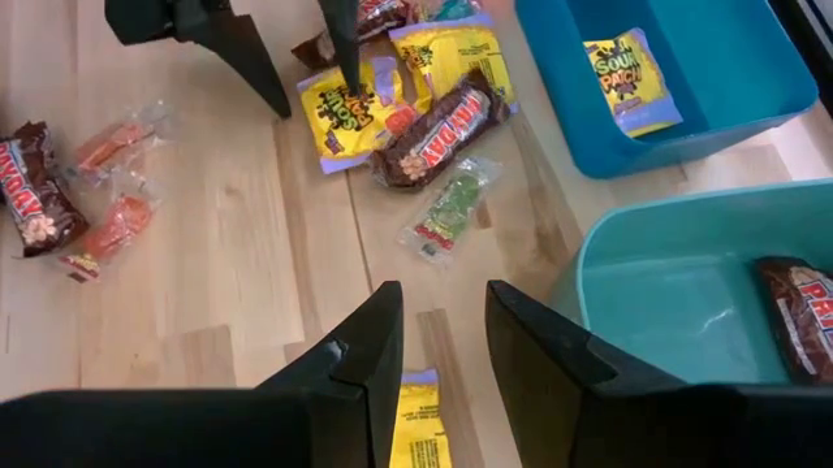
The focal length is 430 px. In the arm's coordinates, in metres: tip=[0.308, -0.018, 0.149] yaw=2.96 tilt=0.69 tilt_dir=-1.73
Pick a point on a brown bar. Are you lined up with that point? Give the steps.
Brown bar: pixel (797, 306)
Spot straight below the gripper: (436, 347)
Gap right in the image ≈ 0.209 m
Gap up in the image ≈ 0.023 m
Image right, in the arm's axes = (cos(yaw), sin(yaw)) = (cos(2.96), sin(2.96)) = (-0.984, 0.181)
Image up, in the arm's axes = (-sin(yaw), cos(yaw)) = (-0.181, -0.984)
Move = gap right * image right + gap up * image up = 0.209 * (-0.984, 0.181) + 0.023 * (-0.181, -0.984) = (-0.210, 0.015) m
New position = tip + move = (0.308, -0.018) + (-0.210, 0.015) = (0.098, -0.003) m
Length of the move = sqrt((-0.210)^2 + 0.015^2) = 0.211 m
Lined up (within 0.02 m)? 0.211 >= 0.02, so no
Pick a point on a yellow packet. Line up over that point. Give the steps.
Yellow packet: pixel (628, 81)
Spot straight below the gripper: (436, 347)
Gap right in the image ≈ 0.137 m
Gap up in the image ≈ 0.184 m
Image right, in the arm's axes = (cos(yaw), sin(yaw)) = (cos(2.96), sin(2.96)) = (-0.984, 0.181)
Image up, in the arm's axes = (-sin(yaw), cos(yaw)) = (-0.181, -0.984)
Move = gap right * image right + gap up * image up = 0.137 * (-0.984, 0.181) + 0.184 * (-0.181, -0.984) = (-0.168, -0.156) m
New position = tip + move = (0.308, -0.018) + (-0.168, -0.156) = (0.140, -0.174) m
Length of the move = sqrt((-0.168)^2 + (-0.156)^2) = 0.229 m
Lined up before the move (within 0.02 m)? 0.229 >= 0.02, so no
